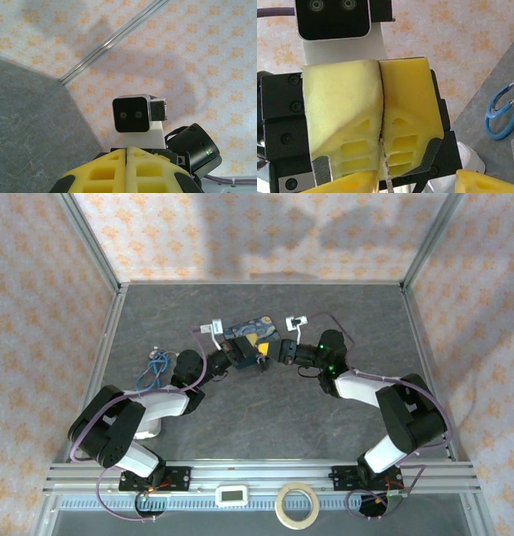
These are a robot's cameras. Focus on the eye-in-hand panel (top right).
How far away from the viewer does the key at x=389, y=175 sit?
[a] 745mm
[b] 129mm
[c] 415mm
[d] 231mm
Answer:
[b]
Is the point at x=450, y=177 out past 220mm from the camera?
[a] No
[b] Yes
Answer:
[b]
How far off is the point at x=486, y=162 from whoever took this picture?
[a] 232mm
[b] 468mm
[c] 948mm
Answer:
[b]
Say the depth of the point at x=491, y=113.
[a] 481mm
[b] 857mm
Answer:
[a]
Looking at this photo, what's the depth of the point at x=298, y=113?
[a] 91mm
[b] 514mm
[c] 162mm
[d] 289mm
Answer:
[c]
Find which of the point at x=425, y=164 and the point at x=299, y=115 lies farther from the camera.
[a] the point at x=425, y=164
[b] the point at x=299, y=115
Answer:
[b]
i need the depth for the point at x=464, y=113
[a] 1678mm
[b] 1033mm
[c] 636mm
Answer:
[c]
